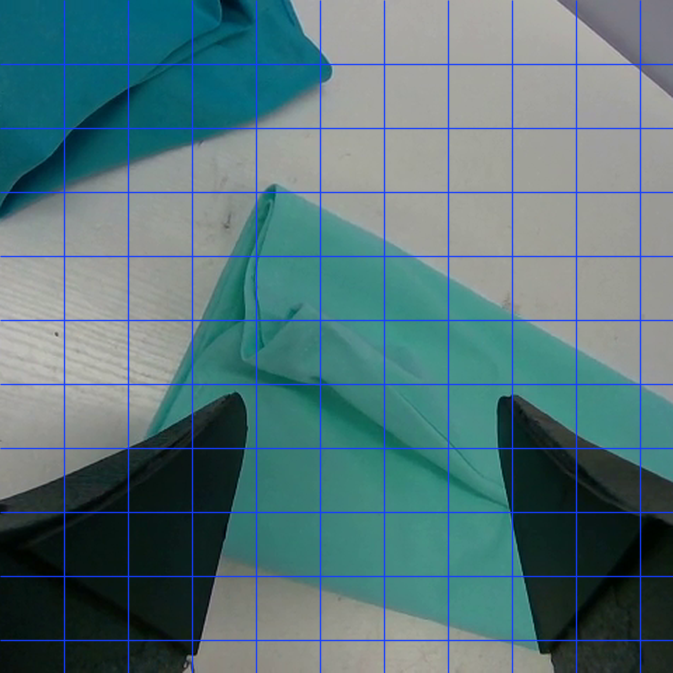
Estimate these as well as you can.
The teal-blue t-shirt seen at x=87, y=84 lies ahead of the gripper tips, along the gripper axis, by 13.1 cm.
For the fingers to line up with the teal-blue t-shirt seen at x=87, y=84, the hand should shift 11.7 cm to the left.
